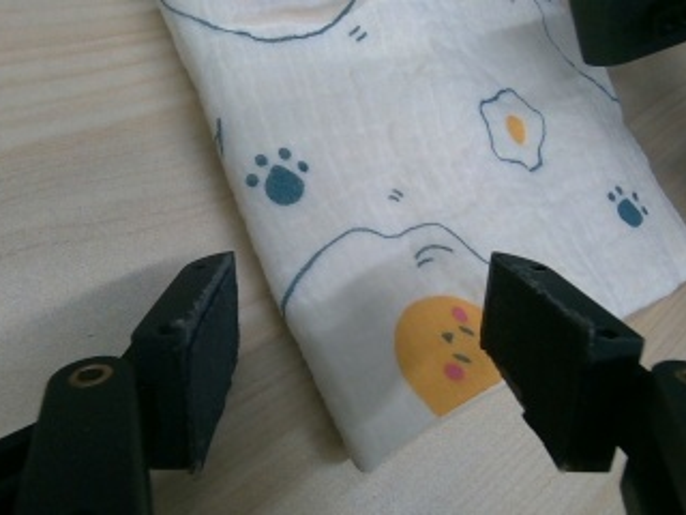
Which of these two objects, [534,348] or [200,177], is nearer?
[534,348]

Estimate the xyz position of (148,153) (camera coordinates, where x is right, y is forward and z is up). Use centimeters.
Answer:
(-5.2, 12.2, 2.8)

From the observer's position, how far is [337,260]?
11.9 cm

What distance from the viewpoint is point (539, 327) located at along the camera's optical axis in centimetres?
8.1

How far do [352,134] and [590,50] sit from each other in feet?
0.27

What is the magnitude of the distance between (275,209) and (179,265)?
2.8cm

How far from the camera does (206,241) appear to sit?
120 mm

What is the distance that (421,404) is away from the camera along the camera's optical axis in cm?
11.6

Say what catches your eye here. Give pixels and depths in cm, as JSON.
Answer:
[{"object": "cloth", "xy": [425, 202], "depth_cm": 13.4}]

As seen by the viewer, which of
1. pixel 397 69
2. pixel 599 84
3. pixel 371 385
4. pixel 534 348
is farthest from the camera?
pixel 599 84

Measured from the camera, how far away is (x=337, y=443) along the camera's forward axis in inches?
4.54

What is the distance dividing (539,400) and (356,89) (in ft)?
0.31

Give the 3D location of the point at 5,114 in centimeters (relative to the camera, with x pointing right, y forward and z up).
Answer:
(-8.5, 11.2, 3.6)

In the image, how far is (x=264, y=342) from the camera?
117mm

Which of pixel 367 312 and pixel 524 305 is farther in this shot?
pixel 367 312

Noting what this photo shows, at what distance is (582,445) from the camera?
7.3cm

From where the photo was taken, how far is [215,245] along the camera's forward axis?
12.1 centimetres
